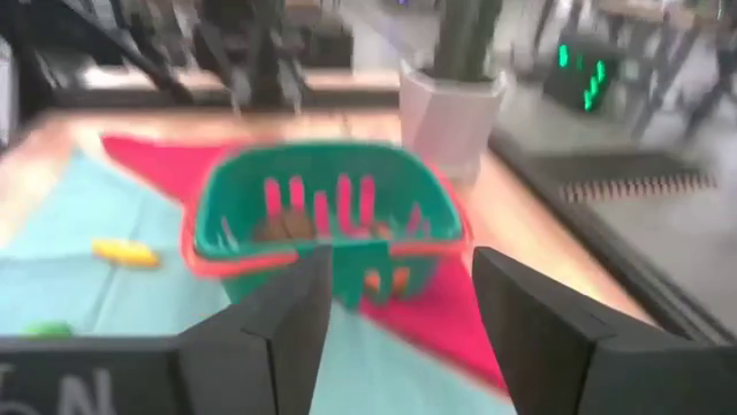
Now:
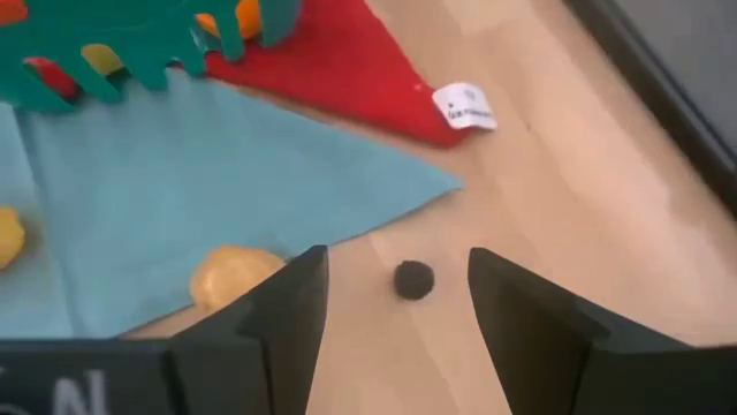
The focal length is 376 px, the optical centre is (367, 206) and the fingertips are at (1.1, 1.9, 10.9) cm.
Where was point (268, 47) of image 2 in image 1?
[404, 300]
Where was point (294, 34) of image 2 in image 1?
[422, 293]
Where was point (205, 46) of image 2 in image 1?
[364, 293]
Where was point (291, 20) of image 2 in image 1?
[423, 283]
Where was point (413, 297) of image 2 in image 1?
out of view
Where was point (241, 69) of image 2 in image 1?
[384, 313]
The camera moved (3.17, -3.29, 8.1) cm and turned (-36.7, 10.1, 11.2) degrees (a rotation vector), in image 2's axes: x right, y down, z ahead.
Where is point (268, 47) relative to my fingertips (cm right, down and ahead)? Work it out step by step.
Match in image 1: (404, 300)
Lens distortion: small
Without the rotation = (404, 300) rotated by (36.7, -10.1, -11.2) degrees = (329, 47)
Parallax in x = 329 − 268 = 61 px
Pixels from centre = 329 − 367 = -38 px
Depth = (focal length × move right − pixels from centre × move ahead) ÷ parallax = (376 × 3.17 − (-38) × 8.1) ÷ 61 = (1191.92 − (-307.8)) ÷ 61 = 1499.72 ÷ 61 = 24.6 cm
Right of the camera = (x − centre x) × depth ÷ focal length = (268 − 367) × 24.6 ÷ 376 = -6.5 cm
Down from the camera = (y − centre y) × depth ÷ focal length = (47 − 206) × 24.6 ÷ 376 = -10.4 cm
From the fingertips = (right, down, depth) − fingertips = (-6.5, -10.4, 24.6) − (1.1, 1.9, 10.9) = (-7.6, -12.3, 13.7) cm
Between the fingers? no
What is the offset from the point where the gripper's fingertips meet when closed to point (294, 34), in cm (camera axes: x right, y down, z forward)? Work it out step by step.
Match in image 1: (422, 293)
Lens distortion: small
Without the rotation = (422, 293) rotated by (36.7, -10.1, -11.2) degrees = (346, 36)
Parallax in x = 346 − 294 = 52 px
Pixels from centre = 346 − 367 = -21 px
Depth = (focal length × move right − pixels from centre × move ahead) ÷ parallax = (376 × 3.17 − (-21) × 8.1) ÷ 52 = (1191.92 − (-170.1)) ÷ 52 = 1362.02 ÷ 52 = 26.2 cm
Right of the camera ≈ -5.2 cm
Down from the camera ≈ -12.1 cm
From the fingertips = (right, down, depth) − fingertips = (-5.2, -12.1, 26.2) − (1.1, 1.9, 10.9) = (-6.3, -14.0, 15.3) cm
Between the fingers? no
